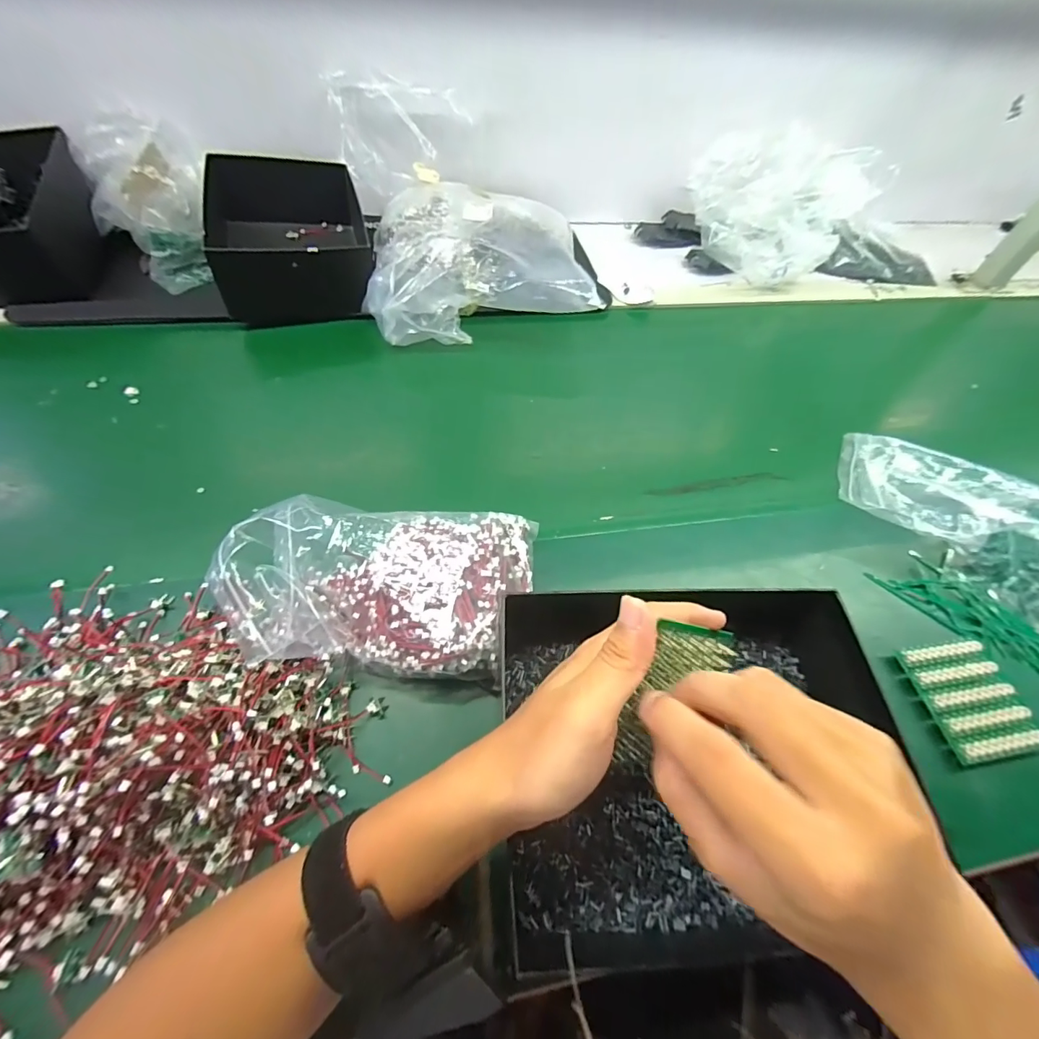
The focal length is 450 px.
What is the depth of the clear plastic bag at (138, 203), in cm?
62.0
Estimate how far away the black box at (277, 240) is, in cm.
62.8
